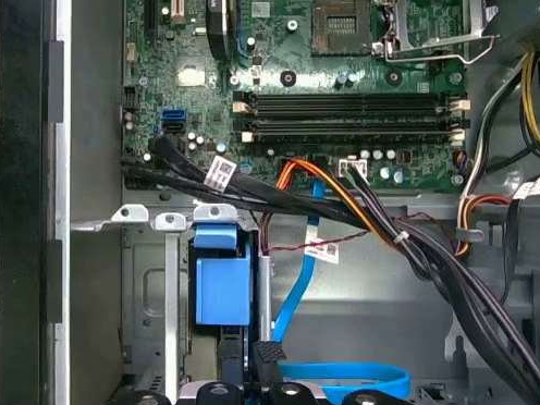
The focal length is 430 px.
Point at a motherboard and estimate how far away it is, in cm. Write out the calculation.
Pixel: (257, 62)
Edge pixels: (124, 60), (459, 60)
Span in the image = 459 - 124 = 335 px
Real span ≈ 23.8 cm
Distance = focal length × real span / span in the image = 430 × 23.8 / 335 = 30.5 cm
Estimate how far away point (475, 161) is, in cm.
29.5
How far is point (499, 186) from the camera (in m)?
0.309
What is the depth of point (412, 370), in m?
0.318
